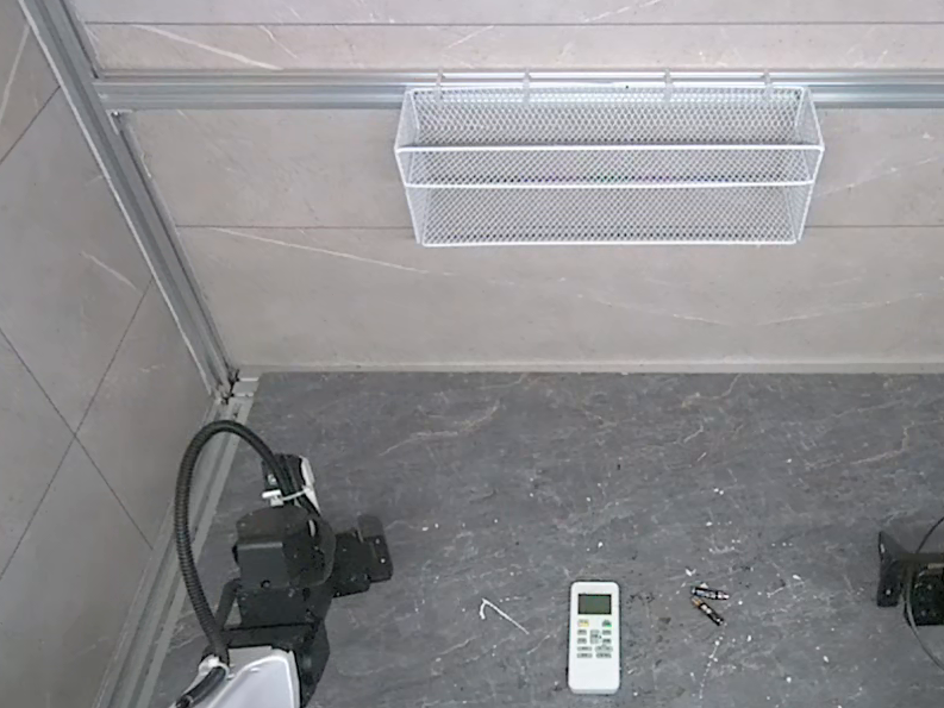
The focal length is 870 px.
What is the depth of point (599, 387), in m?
1.217
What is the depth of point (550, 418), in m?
1.179
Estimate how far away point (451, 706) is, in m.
0.920
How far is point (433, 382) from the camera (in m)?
1.221
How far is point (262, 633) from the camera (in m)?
0.677
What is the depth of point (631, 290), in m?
1.164
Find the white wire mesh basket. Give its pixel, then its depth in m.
(535, 181), 0.896 m
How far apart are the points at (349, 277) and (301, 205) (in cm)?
11.5
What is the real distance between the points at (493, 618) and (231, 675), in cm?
41.4
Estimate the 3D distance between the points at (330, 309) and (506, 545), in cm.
41.7
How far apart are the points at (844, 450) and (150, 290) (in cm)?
91.2
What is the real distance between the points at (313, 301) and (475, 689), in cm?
57.1
